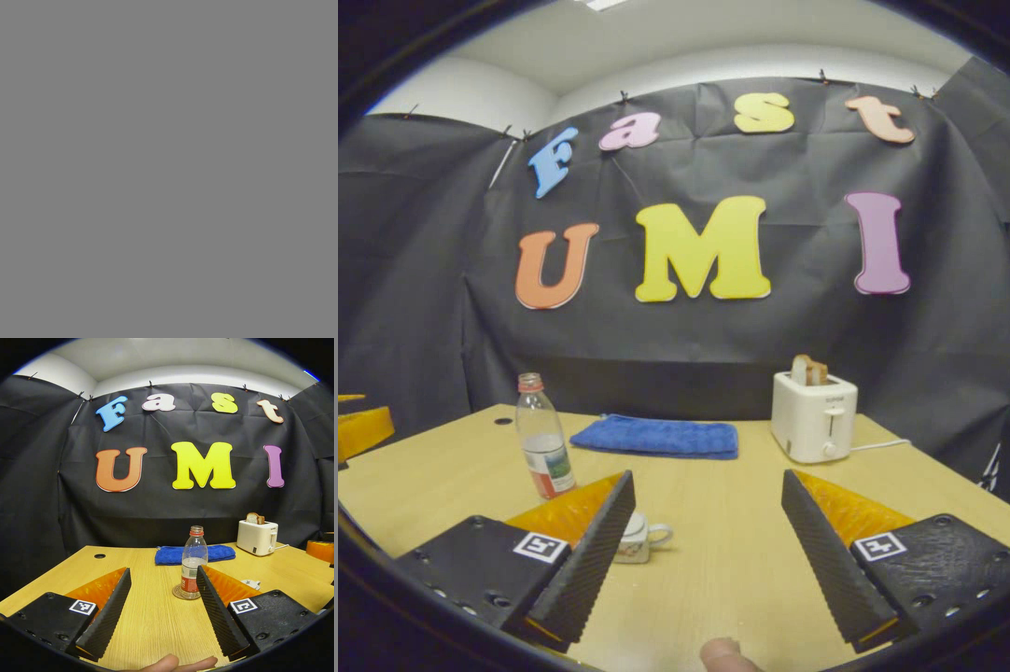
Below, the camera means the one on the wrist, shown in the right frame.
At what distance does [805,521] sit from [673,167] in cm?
104.8

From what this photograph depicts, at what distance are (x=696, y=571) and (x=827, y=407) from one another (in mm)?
372

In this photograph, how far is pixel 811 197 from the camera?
28.47 inches

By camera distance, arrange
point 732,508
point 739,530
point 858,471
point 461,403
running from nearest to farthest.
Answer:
1. point 739,530
2. point 732,508
3. point 858,471
4. point 461,403

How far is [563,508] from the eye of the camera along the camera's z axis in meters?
0.096

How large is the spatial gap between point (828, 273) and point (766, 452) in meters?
0.516

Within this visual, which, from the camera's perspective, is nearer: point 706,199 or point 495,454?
point 495,454

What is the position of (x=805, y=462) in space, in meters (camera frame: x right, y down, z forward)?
(0.240, 0.261, 0.484)

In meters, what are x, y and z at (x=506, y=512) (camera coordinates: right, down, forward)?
(-0.262, 0.287, 0.334)

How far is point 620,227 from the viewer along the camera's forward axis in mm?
912

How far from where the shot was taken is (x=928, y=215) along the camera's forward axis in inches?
23.15

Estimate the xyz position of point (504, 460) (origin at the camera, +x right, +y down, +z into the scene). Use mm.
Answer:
(-367, 283, 527)

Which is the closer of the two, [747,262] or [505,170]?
[747,262]

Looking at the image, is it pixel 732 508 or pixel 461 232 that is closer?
pixel 732 508

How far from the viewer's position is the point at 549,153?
39.22 inches

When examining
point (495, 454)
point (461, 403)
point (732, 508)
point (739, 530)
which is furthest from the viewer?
point (461, 403)

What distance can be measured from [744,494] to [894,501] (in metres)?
0.248

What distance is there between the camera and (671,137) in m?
0.885

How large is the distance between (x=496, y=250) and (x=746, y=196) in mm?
859

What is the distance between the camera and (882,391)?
0.677m

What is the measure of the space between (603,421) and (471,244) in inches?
35.06

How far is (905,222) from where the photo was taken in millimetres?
612

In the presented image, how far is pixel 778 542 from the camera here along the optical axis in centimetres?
28.3
